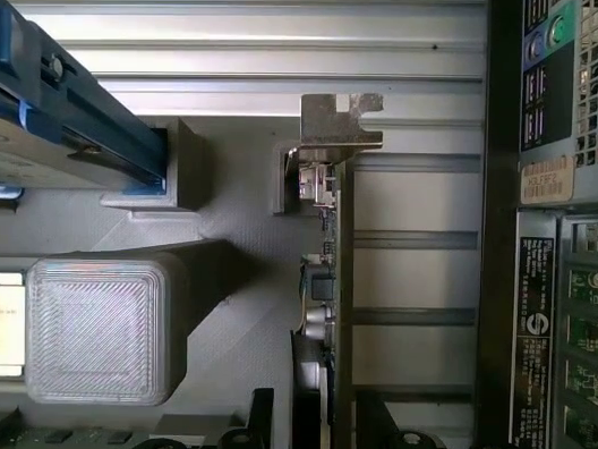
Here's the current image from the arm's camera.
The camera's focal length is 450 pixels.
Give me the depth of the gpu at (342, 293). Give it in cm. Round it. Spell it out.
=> fifteen centimetres
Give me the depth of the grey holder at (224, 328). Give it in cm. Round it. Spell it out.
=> twenty-two centimetres
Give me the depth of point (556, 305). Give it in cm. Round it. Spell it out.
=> twenty-one centimetres
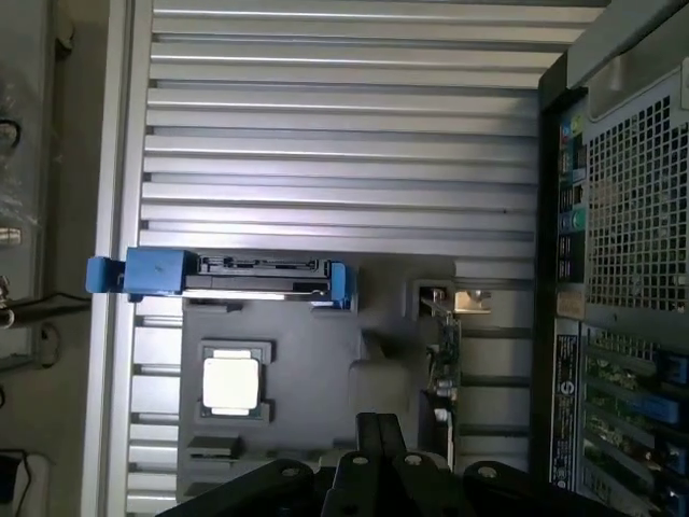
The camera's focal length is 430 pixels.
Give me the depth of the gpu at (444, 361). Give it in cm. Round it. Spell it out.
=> twenty-eight centimetres
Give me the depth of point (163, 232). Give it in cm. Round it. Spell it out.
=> thirty-five centimetres
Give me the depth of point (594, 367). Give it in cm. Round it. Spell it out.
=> thirty-one centimetres
